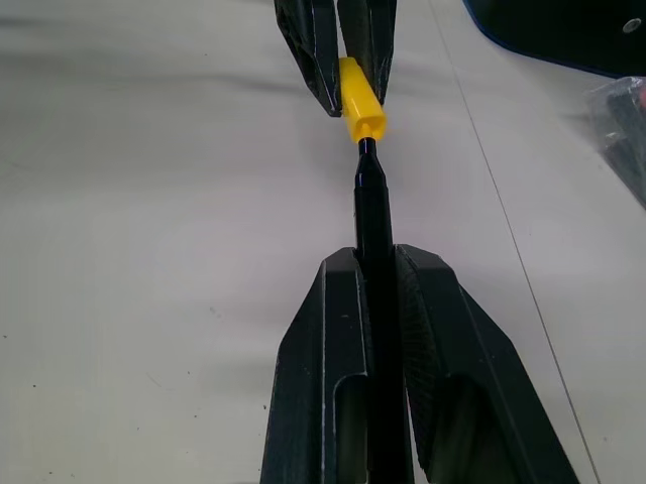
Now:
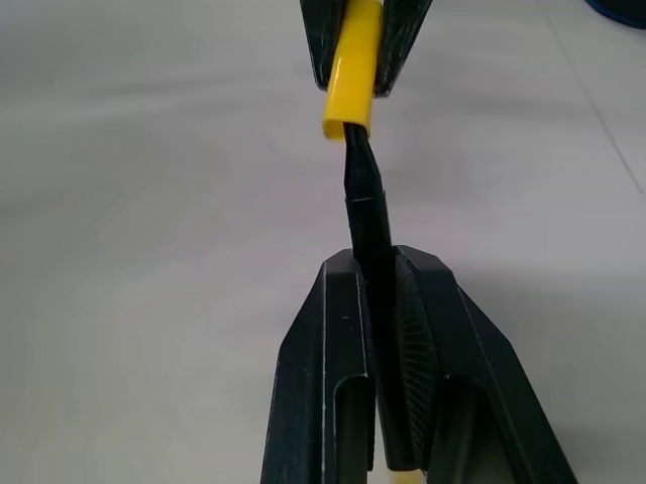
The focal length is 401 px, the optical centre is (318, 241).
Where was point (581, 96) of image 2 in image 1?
[467, 111]
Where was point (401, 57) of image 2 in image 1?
moved
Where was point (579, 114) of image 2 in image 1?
[464, 127]
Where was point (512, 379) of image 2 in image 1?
on the gripper
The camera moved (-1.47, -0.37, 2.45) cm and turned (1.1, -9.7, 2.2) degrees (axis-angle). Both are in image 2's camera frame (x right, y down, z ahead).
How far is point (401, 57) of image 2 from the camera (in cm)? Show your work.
In image 1: it moved, so can't triangulate
Estimated depth ≈ 10.5 cm
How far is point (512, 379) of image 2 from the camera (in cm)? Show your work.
In image 1: it moves with the camera, so can't triangulate
Estimated depth ≈ 6.0 cm
